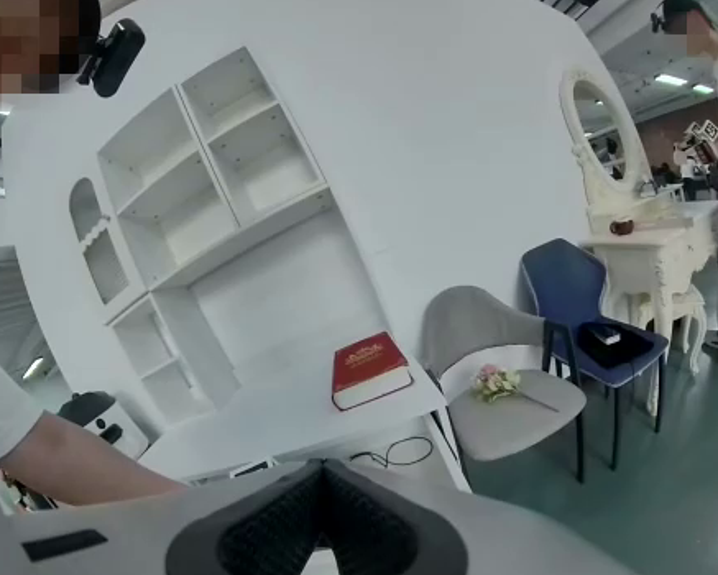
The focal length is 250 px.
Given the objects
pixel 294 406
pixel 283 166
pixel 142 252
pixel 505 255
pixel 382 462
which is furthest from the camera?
pixel 505 255

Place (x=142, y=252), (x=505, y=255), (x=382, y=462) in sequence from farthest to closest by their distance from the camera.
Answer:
(x=505, y=255), (x=142, y=252), (x=382, y=462)

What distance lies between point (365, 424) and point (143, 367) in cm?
95.8

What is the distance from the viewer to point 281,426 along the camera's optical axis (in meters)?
0.51

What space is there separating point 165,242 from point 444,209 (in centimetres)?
115.9

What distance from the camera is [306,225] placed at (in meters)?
0.95

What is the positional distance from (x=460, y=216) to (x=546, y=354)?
0.61m

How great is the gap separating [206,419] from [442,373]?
91.9 cm

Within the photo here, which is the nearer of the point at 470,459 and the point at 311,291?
the point at 470,459

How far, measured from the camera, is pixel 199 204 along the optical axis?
904 millimetres

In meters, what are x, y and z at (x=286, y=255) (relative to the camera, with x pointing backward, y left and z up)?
(-0.957, 0.280, 0.131)

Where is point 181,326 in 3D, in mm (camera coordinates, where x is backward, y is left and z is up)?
(-776, 659, -123)

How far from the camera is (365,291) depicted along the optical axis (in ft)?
3.25

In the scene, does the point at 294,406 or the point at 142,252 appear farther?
the point at 142,252

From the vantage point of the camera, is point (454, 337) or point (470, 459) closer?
point (470, 459)

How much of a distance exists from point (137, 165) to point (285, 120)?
0.73 meters

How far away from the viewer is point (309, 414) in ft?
1.72

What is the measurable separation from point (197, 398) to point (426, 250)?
1.23m

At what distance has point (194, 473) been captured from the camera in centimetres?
40.1

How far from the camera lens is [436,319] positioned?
3.204 ft

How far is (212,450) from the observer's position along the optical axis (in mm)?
485

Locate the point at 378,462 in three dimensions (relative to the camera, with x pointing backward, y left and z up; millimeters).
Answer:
(-452, -53, -371)

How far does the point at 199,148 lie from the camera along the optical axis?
669 millimetres
